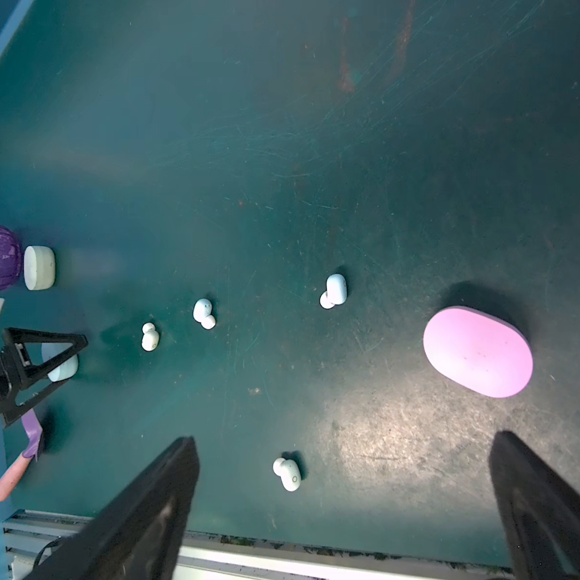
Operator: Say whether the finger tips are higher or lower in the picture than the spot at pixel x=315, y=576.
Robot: Higher.
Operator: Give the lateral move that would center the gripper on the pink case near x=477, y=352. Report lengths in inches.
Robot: 3.0 inches right.
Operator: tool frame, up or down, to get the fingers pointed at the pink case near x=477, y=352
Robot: Down.
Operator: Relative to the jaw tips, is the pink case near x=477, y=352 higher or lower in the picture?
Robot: Higher.
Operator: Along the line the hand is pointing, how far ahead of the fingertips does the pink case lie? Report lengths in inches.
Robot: 3.3 inches.
